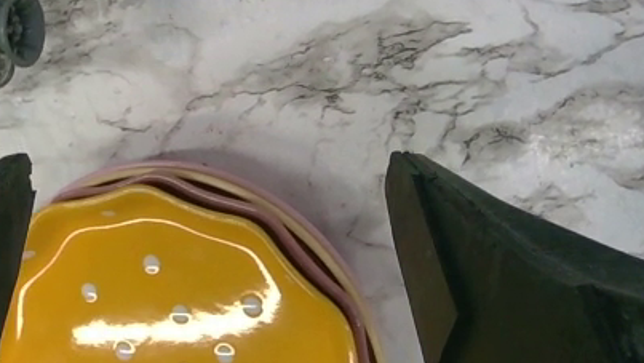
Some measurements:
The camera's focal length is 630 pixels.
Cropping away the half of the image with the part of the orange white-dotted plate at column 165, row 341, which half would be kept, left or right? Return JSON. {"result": "right"}
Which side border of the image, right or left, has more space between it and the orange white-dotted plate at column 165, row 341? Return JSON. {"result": "right"}
